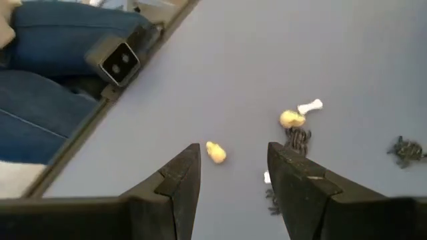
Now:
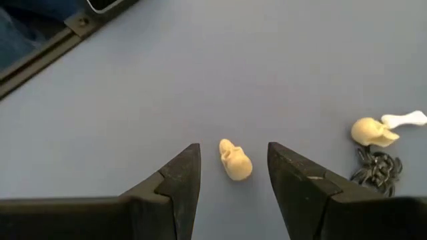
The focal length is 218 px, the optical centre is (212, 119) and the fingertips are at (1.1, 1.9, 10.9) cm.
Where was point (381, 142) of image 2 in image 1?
[297, 124]
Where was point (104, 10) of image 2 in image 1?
[123, 84]
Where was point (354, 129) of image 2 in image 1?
[281, 119]
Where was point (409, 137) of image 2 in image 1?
[316, 117]
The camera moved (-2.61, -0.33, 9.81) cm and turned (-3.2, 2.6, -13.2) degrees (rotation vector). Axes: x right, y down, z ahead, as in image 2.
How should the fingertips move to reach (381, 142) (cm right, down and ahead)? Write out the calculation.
Same point in image 1: (297, 124)
Lens distortion: small
Corrected for the turn = (297, 124) rotated by (3.2, -2.6, 13.2) degrees = (284, 130)
Shift in x = 284 - 381 = -97 px
Pixels from centre = 284 - 212 = 72 px
Depth = (focal length * move right - pixels from centre * move ahead) / shift = (218 * (-2.61) - 72 * 9.81) / (-97) = (-568.98 - 706.32) / (-97) = -1275.3 / (-97) = 13.1 cm
Right of the camera = (x - centre x) * depth / focal length = (381 - 212) * 13.1 / 218 = 10.2 cm
Down from the camera = (y - centre y) * depth / focal length = (142 - 119) * 13.1 / 218 = 1.4 cm
Offset = (right, down, depth) - fingertips = (10.2, 1.4, 13.1) - (1.1, 1.9, 10.9) = (9.1, -0.5, 2.2) cm
Between the fingers? no
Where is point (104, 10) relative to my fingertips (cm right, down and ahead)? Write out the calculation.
Same point in image 1: (123, 84)
Lens distortion: small
Corrected for the turn = (123, 84) rotated by (3.2, -2.6, 13.2) degrees = (122, 49)
Shift in y = 49 - 10 = 39 px
Pixels from centre = 49 - 119 = -70 px
Depth = (focal length * move down - pixels from centre * move ahead) / shift = (218 * (-0.33) - (-70) * 9.81) / 39 = (-71.94 - (-686.7)) / 39 = 614.76 / 39 = 15.8 cm
Right of the camera ~ -8.0 cm
Down from the camera ~ -8.0 cm
Offset = (right, down, depth) - fingertips = (-8.0, -8.0, 15.8) - (1.1, 1.9, 10.9) = (-9.1, -9.9, 4.9) cm
Between the fingers? no
